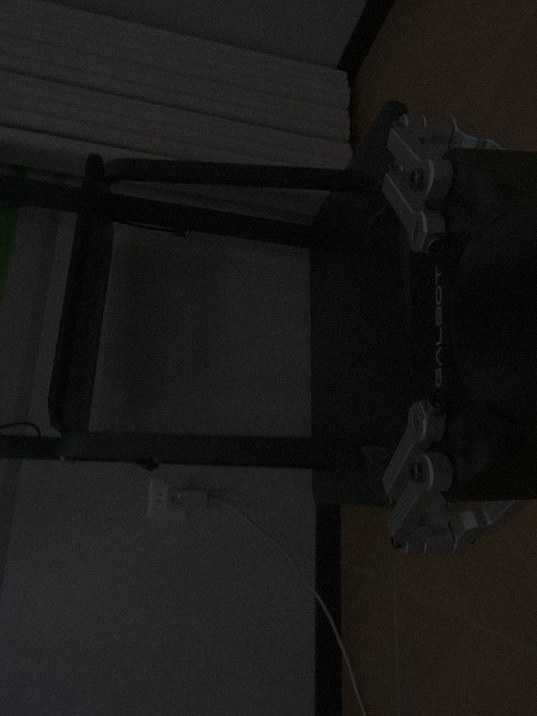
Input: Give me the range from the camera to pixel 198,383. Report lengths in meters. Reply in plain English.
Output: Pixel 198,383 sits about 1.020 m away.
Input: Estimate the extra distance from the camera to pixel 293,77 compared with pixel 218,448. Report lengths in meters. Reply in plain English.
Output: Estimated 0.401 m.
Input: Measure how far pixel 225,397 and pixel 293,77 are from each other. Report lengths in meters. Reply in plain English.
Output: It comes to 0.826 m.
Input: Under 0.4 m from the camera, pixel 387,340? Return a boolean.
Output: false
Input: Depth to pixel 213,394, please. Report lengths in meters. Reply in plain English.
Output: Roughly 1.023 m from the viewpoint.
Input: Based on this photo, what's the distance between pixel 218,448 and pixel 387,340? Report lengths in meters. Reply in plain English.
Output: ~0.324 m
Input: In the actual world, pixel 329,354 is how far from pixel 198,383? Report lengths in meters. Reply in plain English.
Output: Roughly 0.310 m.
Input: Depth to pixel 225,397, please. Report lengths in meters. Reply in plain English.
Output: Looks like 1.028 m.
